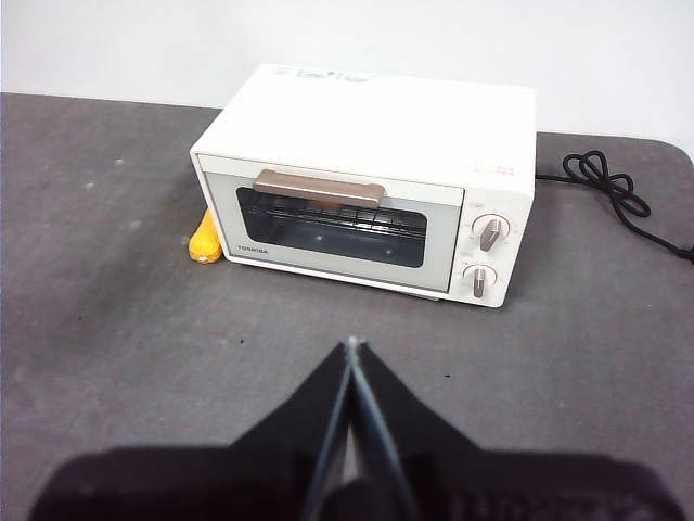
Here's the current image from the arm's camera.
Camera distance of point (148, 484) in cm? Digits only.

5.2

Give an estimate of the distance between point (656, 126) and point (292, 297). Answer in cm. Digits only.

69.1

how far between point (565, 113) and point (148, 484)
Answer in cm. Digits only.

93.1

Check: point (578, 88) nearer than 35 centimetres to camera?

nope

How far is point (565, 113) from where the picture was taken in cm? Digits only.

85.3

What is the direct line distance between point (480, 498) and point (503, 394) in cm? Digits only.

52.4

